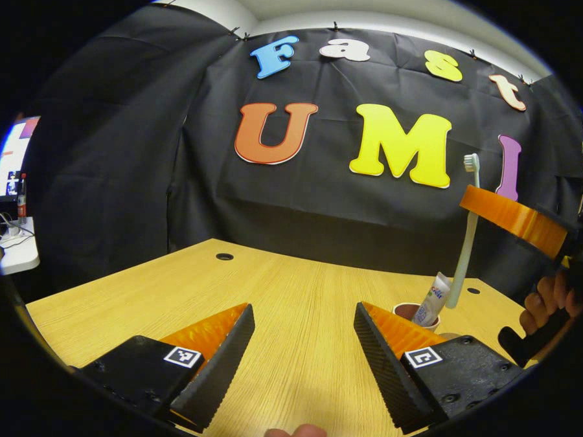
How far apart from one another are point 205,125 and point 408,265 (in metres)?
0.98

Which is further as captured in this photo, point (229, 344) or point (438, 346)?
point (229, 344)

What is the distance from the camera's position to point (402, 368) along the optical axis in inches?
2.20

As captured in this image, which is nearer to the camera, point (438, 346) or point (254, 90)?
point (438, 346)

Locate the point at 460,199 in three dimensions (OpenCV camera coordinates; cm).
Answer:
(57.7, -7.9, 53.5)

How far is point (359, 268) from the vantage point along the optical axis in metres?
0.65

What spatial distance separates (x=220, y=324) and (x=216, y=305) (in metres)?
0.25

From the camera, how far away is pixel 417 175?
22.64 inches

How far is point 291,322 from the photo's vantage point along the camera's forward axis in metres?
0.30

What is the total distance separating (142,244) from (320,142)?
792 mm

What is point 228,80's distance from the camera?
70.8cm

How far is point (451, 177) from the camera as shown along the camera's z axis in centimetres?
54.0

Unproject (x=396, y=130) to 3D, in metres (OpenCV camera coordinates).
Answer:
(0.345, -0.343, 0.578)

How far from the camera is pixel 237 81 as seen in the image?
0.72 m

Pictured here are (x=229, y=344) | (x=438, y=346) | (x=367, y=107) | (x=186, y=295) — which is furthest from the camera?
(x=367, y=107)

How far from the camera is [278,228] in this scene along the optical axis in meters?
0.71

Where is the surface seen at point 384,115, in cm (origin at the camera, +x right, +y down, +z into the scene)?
(31.1, -40.9, 58.2)

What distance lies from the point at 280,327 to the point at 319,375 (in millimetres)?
118

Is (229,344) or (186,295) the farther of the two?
(186,295)

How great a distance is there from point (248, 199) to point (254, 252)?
0.709 feet

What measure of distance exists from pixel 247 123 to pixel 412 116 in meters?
0.62

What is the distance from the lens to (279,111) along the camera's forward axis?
0.70 m

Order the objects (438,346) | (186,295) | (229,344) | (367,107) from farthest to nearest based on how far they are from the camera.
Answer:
(367,107), (186,295), (229,344), (438,346)
